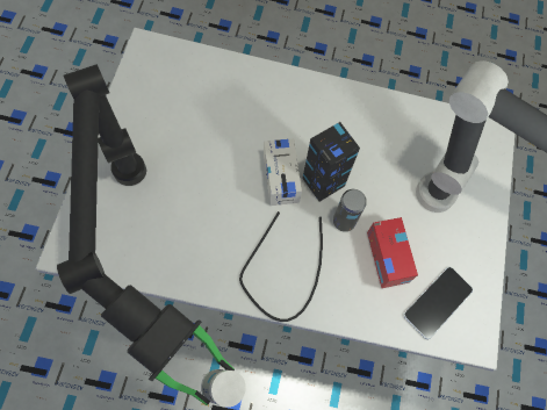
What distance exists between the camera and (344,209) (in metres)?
1.132

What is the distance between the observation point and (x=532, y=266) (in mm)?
1968

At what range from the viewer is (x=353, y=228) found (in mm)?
1244

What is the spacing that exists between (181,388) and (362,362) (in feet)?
3.311

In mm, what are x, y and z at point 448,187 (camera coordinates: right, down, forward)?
(367, -36, 1147)

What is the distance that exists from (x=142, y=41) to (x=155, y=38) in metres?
0.031

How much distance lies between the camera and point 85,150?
0.972 meters

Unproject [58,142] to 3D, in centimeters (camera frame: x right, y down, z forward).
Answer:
(-75.2, -22.2, 208.0)

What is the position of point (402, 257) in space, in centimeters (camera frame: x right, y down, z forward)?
(26.9, 10.9, 115.4)

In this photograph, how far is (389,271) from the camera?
114.3 cm

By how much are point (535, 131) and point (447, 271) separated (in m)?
0.418

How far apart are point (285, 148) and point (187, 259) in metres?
0.316

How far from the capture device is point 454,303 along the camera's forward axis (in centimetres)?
119.0

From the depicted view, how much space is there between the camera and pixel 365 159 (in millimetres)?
1311

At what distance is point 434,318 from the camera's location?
1.178 metres

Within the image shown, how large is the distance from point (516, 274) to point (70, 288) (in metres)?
1.572

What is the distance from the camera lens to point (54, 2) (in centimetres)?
228.4
